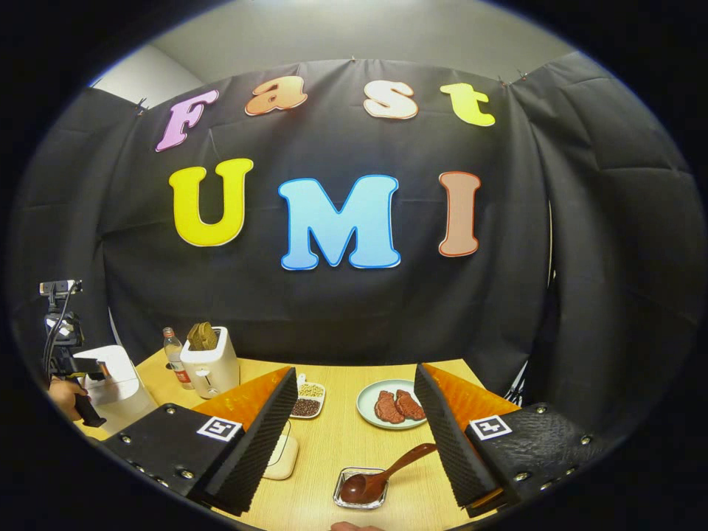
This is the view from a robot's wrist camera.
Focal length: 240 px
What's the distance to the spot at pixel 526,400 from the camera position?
~59 cm
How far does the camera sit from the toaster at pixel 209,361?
~44 cm
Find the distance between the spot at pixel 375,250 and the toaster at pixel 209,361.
~56 cm
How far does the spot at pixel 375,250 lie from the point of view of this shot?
~67 cm
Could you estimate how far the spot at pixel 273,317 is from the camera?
~69 cm
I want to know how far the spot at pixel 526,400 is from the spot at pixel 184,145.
~172 cm
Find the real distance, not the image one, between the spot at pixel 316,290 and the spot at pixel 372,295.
~17 cm
